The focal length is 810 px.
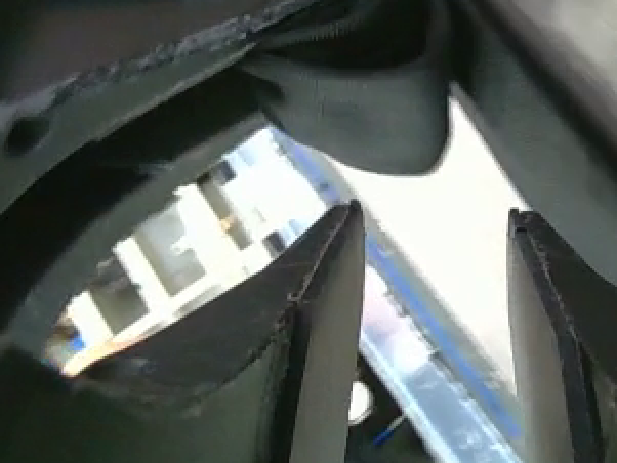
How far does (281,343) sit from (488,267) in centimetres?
19.7

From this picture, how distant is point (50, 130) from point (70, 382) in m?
0.115

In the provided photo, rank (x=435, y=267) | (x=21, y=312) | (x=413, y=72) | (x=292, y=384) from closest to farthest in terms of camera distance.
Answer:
1. (x=292, y=384)
2. (x=413, y=72)
3. (x=21, y=312)
4. (x=435, y=267)

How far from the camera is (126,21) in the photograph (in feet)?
0.533

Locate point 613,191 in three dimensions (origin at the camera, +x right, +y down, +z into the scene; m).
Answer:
(0.060, -0.007, 0.150)

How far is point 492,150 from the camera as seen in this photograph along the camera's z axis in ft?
0.650

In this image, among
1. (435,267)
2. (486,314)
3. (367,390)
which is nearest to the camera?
(486,314)

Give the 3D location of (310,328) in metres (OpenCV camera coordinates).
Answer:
(0.001, 0.011, 0.096)

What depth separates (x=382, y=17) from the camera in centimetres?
15.8

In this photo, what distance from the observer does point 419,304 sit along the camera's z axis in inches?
17.57

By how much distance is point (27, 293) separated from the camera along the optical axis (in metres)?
0.177

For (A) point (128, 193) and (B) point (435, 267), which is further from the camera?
(B) point (435, 267)

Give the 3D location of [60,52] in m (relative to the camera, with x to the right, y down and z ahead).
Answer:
(-0.047, -0.035, 0.161)

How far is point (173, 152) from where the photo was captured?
0.602ft

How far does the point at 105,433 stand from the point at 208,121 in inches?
5.50

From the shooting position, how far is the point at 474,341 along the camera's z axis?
37.2 centimetres

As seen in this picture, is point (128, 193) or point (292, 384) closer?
point (292, 384)

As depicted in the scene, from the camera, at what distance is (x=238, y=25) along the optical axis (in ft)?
0.522

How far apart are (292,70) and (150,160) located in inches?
1.57

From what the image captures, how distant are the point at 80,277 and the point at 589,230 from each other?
0.113 metres

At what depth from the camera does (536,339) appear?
0.101 m

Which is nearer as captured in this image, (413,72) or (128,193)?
(413,72)

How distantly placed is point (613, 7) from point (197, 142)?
0.325ft
